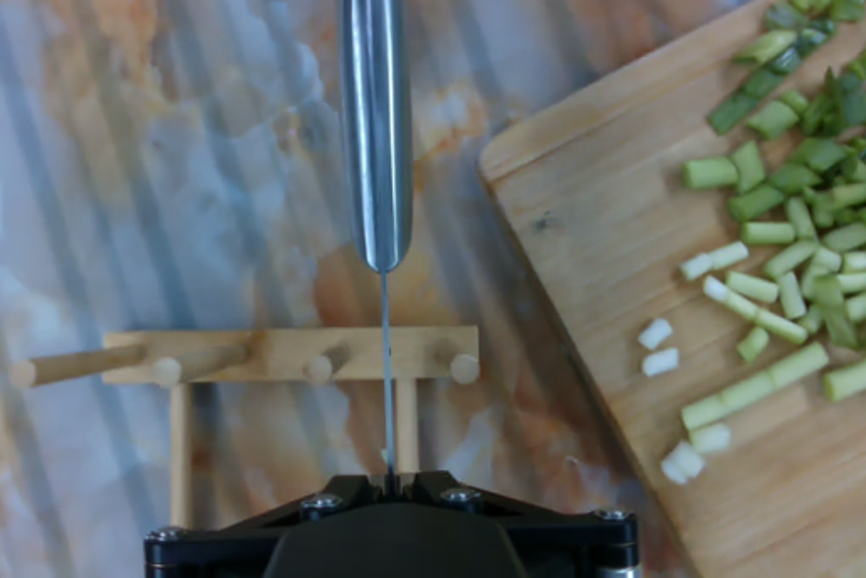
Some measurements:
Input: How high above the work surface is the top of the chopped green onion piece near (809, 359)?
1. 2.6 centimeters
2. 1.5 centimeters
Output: 1. 2.6 centimeters
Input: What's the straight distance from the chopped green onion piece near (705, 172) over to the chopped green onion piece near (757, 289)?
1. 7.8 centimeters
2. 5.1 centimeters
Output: 2. 5.1 centimeters
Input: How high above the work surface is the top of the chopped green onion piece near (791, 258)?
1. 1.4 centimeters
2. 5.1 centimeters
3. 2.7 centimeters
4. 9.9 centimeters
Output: 3. 2.7 centimeters
